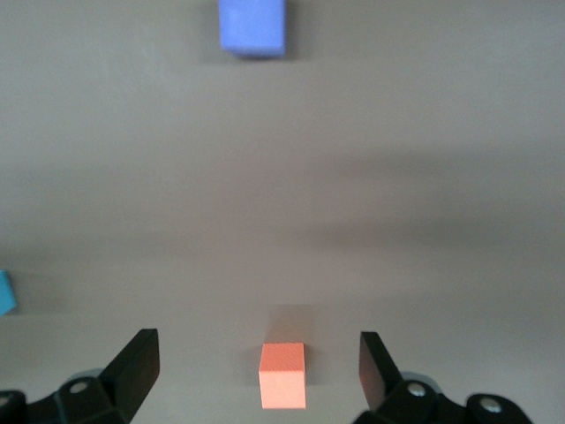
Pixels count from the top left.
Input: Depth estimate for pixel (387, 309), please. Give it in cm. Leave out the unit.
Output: 48.1
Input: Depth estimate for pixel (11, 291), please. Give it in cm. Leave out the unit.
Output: 49.0
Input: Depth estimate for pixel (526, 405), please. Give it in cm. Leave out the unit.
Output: 52.6
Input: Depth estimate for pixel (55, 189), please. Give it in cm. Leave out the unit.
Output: 44.0
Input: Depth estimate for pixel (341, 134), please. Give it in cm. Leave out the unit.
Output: 40.7
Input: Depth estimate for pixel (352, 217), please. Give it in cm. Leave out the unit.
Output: 43.9
